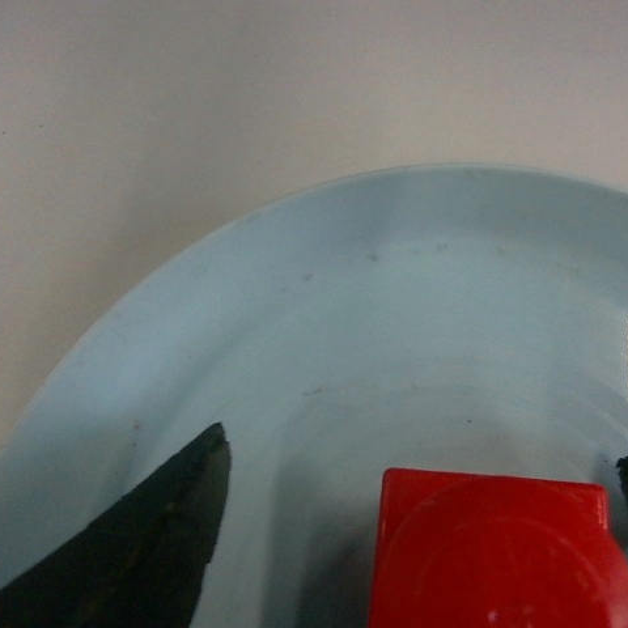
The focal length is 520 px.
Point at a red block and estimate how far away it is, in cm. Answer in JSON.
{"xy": [478, 550], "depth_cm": 6.8}
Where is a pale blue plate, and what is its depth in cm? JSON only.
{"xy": [487, 319], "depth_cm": 12.2}
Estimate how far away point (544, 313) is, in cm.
12.1
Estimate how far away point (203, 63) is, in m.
0.17
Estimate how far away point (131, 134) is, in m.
0.16
